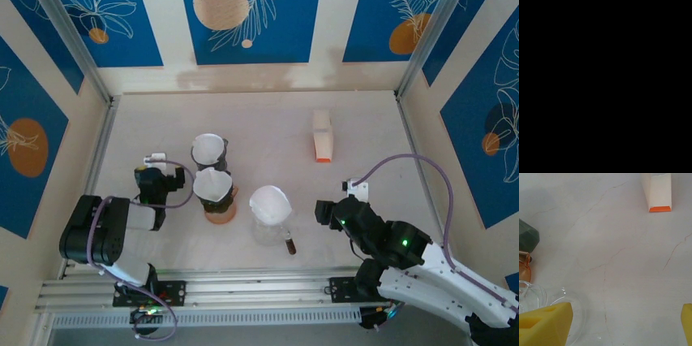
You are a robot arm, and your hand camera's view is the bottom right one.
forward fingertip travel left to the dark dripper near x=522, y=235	0.264 meters
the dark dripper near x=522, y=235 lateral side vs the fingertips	left
